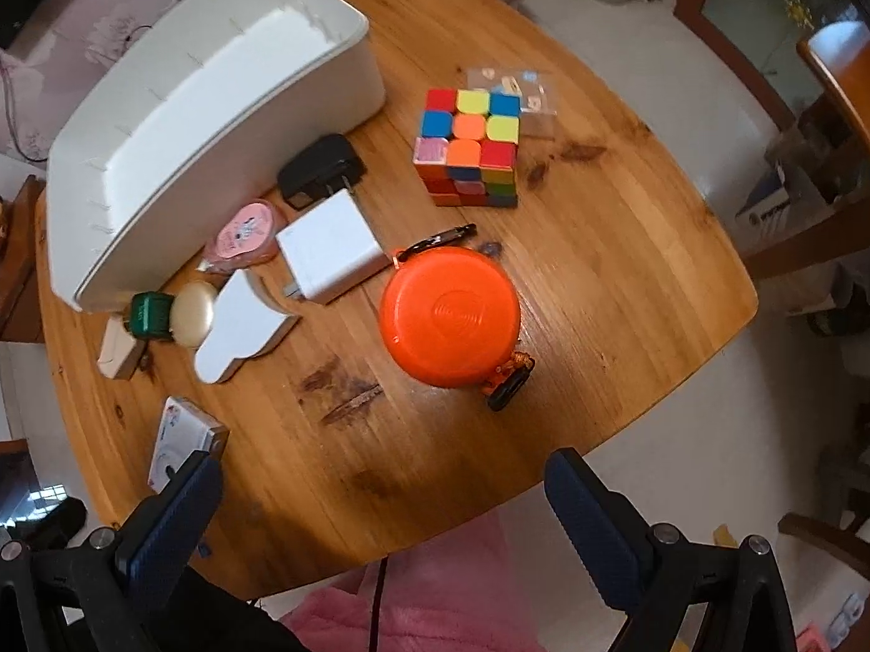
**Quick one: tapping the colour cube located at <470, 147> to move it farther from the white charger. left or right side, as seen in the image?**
Left

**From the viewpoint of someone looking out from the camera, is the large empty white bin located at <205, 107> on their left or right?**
Left

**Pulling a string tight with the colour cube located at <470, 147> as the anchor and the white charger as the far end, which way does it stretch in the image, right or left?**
Left

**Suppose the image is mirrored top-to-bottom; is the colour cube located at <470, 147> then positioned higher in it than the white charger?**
No

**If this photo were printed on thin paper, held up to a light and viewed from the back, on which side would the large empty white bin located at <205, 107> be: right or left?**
Right

